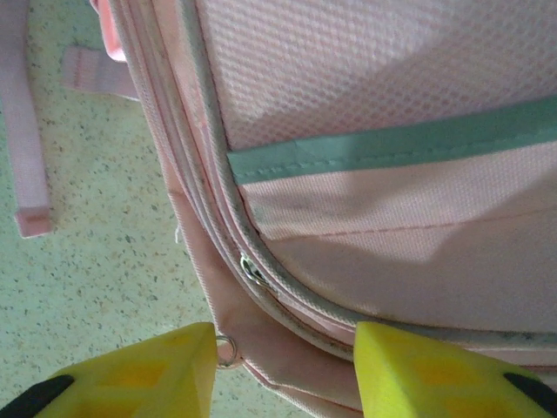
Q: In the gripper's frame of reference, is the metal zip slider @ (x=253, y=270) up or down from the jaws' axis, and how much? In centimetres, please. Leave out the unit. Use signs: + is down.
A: -1.2
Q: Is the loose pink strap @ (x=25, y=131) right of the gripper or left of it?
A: left
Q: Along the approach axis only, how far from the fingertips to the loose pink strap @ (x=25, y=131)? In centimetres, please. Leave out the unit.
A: 15.1
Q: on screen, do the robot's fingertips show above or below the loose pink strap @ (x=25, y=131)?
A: below
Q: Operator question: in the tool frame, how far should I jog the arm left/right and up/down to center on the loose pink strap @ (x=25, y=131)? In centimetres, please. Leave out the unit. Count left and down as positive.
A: [16.7, -2.3]
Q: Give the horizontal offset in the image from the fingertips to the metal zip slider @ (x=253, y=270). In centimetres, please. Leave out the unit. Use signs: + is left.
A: 0.9
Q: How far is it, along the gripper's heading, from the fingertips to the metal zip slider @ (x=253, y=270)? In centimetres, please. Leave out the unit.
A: 1.6
